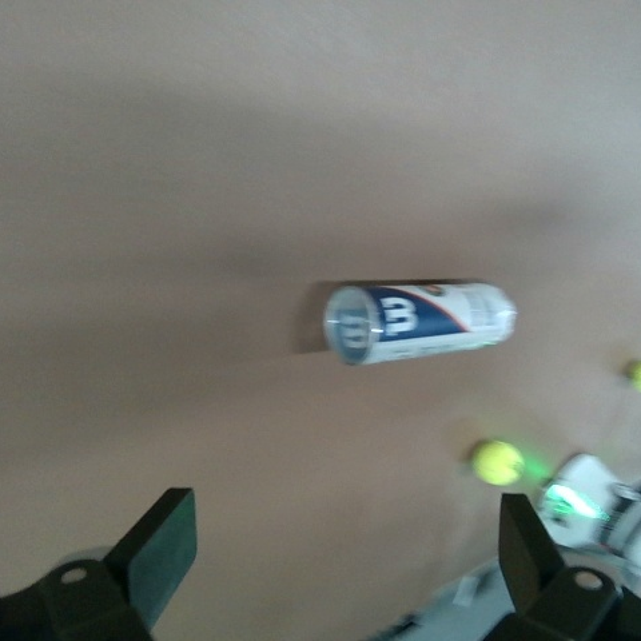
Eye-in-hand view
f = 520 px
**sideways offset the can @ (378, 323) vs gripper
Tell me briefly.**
For the can @ (378, 323): 8 mm right.

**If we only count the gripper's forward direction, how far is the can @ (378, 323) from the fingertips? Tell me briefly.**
311 mm.

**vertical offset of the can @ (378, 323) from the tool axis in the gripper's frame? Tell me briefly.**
Moving 37 mm up aligns it.

